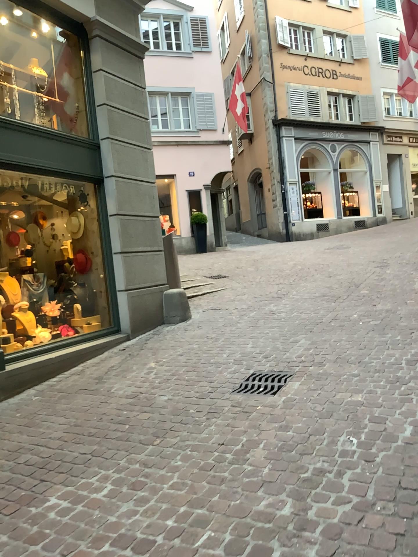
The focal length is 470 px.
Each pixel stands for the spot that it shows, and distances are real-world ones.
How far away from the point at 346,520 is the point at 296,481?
0.35 metres

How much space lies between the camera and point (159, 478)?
2.45 meters

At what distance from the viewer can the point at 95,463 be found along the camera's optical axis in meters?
2.72

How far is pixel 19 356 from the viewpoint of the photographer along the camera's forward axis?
15.7ft

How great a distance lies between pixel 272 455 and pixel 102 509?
91 centimetres

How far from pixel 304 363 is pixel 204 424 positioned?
4.19ft

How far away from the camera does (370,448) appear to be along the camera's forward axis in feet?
7.97

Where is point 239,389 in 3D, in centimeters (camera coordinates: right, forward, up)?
(24, 359, -90)

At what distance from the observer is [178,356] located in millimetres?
4727

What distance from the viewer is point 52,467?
9.00 ft

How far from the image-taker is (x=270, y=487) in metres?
2.20

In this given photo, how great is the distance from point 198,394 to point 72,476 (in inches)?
49.0

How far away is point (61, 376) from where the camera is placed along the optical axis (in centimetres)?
457

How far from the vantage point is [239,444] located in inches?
106

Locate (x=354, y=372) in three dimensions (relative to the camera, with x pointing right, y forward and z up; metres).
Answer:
(1.12, 3.56, -0.76)

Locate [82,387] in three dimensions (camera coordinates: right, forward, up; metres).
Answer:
(-1.12, 4.15, -1.03)
